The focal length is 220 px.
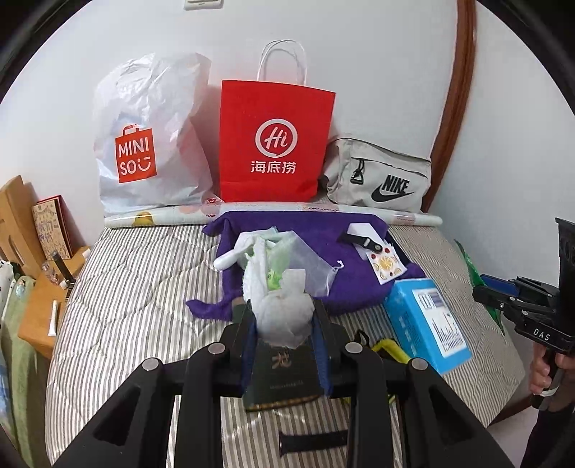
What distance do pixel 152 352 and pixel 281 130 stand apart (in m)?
0.437

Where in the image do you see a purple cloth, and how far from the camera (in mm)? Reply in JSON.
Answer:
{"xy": [323, 245], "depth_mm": 417}

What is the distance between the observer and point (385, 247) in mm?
389

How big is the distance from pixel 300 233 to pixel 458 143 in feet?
2.236

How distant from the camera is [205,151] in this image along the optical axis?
1.408 feet

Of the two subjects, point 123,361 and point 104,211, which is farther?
point 104,211

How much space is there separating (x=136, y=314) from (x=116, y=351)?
65 millimetres

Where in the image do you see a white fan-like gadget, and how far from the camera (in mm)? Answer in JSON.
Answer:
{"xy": [234, 252], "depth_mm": 294}

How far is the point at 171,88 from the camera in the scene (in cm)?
26.9

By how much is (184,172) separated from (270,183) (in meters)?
0.188

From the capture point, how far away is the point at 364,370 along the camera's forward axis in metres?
0.063

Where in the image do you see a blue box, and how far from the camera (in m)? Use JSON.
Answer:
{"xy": [428, 320], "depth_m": 0.243}

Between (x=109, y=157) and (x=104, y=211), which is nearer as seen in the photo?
(x=109, y=157)

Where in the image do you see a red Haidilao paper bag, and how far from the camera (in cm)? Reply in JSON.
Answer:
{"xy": [277, 140], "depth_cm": 40.8}

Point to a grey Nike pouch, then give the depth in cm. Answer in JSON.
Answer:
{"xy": [381, 176], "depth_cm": 48.1}

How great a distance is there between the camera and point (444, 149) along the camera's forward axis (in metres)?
0.572

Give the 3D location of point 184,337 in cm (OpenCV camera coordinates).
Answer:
(-12.8, 11.3, 25.0)

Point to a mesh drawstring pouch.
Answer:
(306, 263)

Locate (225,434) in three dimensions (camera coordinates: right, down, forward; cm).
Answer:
(-6.2, 19.6, 16.8)

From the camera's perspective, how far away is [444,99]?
18.79 inches

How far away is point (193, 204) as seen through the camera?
408mm

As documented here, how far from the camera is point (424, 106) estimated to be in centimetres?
49.7

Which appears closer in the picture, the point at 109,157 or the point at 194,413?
the point at 194,413
